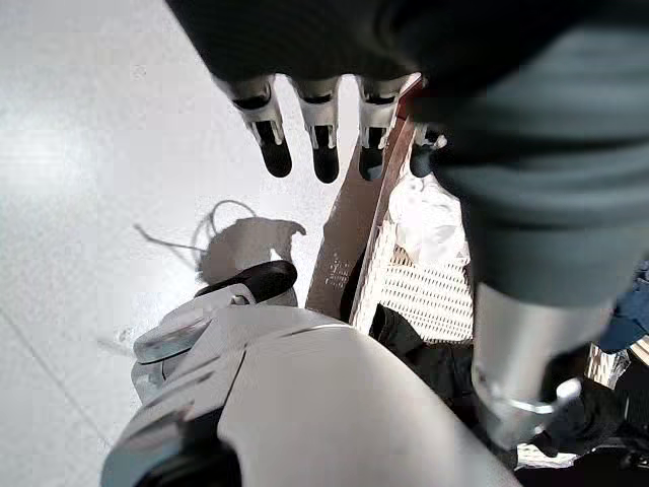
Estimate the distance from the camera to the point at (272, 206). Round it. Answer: I'd estimate 24 in.
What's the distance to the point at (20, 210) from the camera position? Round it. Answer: 20 in from the camera.
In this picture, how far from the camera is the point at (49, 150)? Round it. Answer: That's 21 in.
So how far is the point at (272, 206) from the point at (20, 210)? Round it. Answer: Around 16 in, point to point.
